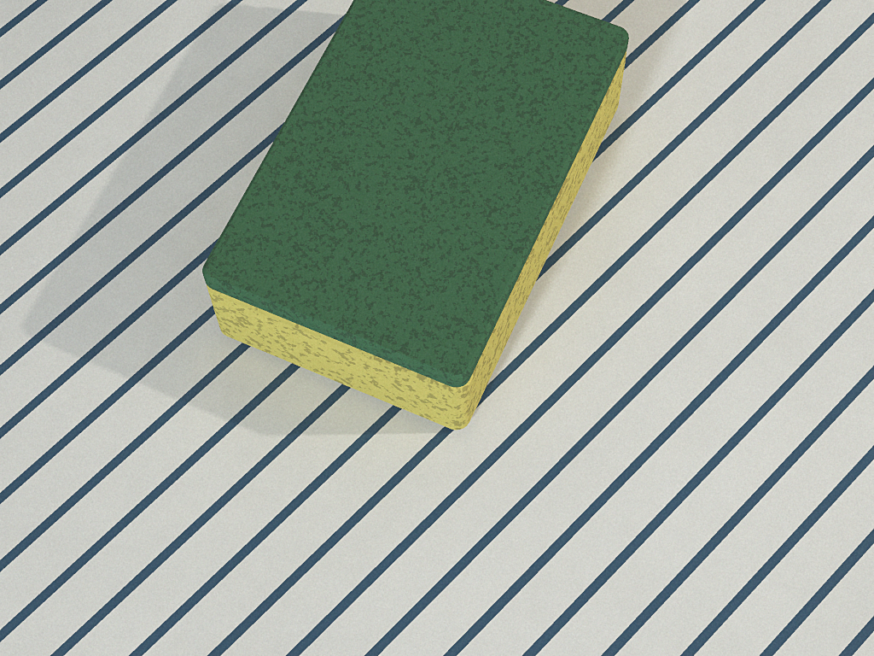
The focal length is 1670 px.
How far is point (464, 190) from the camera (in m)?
0.41
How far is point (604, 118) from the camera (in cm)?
44.1
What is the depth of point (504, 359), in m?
0.43
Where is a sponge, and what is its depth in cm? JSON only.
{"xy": [418, 195], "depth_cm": 40.9}
